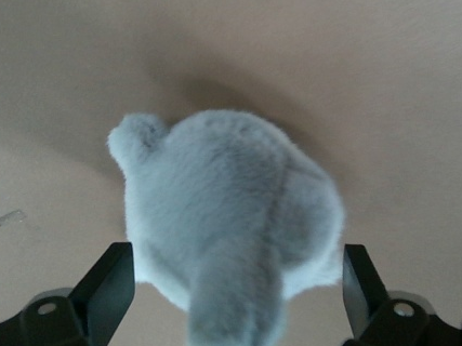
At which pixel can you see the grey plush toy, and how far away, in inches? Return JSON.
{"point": [229, 220], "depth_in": 5}
